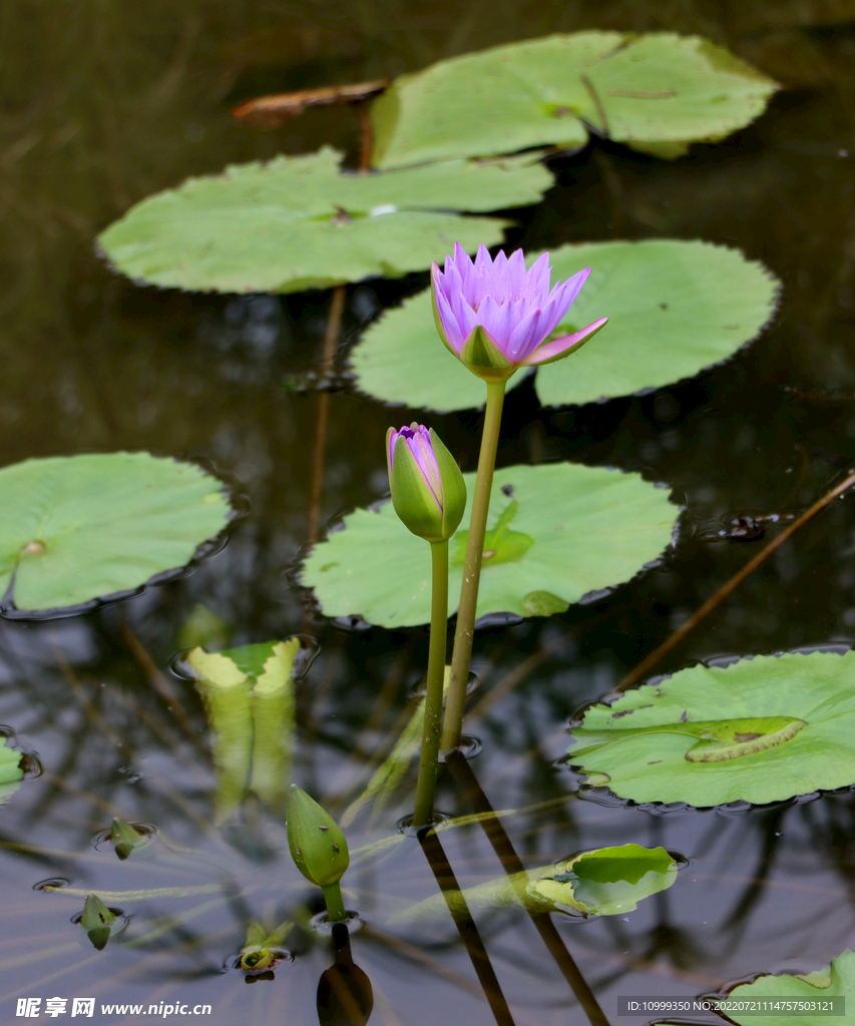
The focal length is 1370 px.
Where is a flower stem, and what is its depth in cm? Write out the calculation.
Pixel: (471, 572)
Edges: (450, 748), (496, 382)
Size in pixels = √((496 − 450)² + (748 − 382)²) = 369 px
Real size ≈ 20.0 cm
Depth = focal length × real size ÷ size in pixels = 1370 × 20.0 ÷ 369 = 74.3 cm
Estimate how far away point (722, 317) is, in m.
1.024
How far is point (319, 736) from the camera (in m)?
0.827
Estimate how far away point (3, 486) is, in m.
0.974
